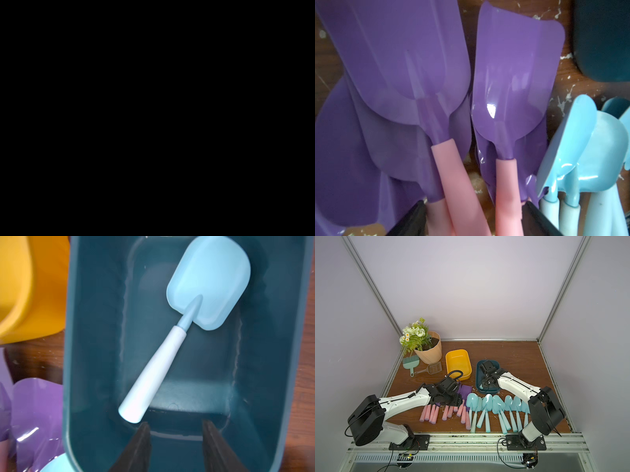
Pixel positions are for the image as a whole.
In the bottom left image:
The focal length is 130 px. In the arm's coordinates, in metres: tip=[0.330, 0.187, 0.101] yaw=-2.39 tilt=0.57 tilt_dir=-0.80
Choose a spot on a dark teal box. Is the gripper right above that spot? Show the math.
Dark teal box: pixel (91, 358)
Going straight down, the gripper lands at: (172, 403)
Offset right in the image ≈ -0.077 m
Offset up in the image ≈ 0.050 m
Image right, in the arm's axes = (cos(yaw), sin(yaw)) = (cos(-2.39), sin(-2.39)) = (-0.731, -0.683)
Image up, in the arm's axes = (-sin(yaw), cos(yaw)) = (0.683, -0.731)
Move = offset right * image right + offset up * image up = -0.077 * (-0.731, -0.683) + 0.050 * (0.683, -0.731) = (0.090, 0.016) m
Target = tip + move = (0.330, 0.187) + (0.090, 0.016) = (0.420, 0.203) m
Length of the move = sqrt(0.090^2 + 0.016^2) = 0.091 m
Lined up (within 0.02 m)? 0.091 >= 0.02, so no
